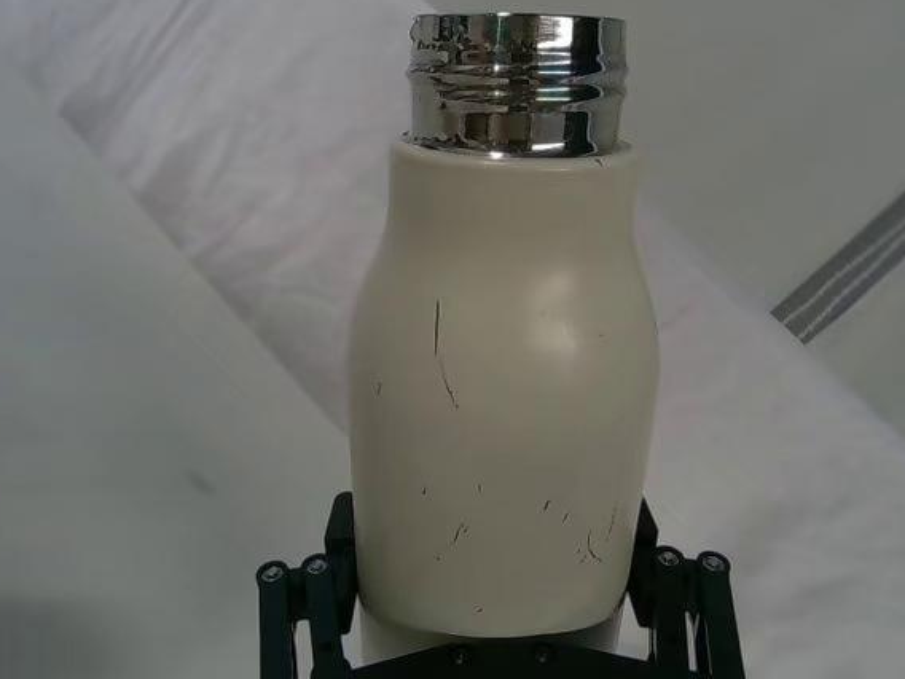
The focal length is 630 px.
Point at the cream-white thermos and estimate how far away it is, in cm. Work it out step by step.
Pixel: (501, 440)
Edges: (504, 13), (504, 636)
Apparent size = 636 - 13 = 623 px
Real size ≈ 11.9 cm
Depth = focal length * real size / apparent size = 630 * 11.9 / 623 = 12.0 cm
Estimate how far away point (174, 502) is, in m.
0.349
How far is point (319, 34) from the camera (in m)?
0.584
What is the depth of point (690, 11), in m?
0.715
